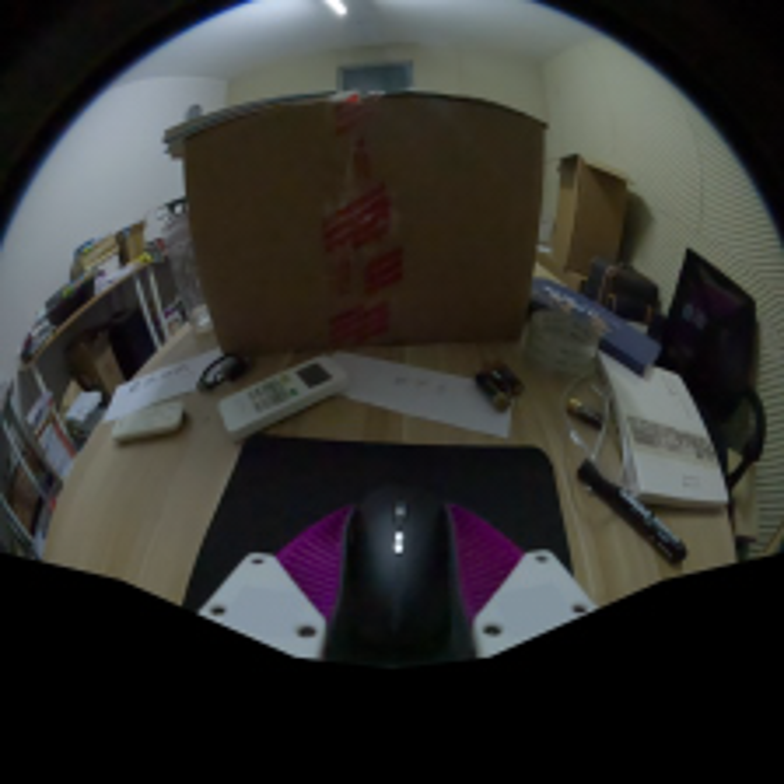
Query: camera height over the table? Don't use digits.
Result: eight inches
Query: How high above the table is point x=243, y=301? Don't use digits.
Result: three inches
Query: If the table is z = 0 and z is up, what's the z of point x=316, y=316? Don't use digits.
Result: two inches
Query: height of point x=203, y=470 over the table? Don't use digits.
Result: zero inches
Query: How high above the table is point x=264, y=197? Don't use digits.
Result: eight inches
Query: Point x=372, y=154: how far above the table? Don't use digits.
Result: nine inches
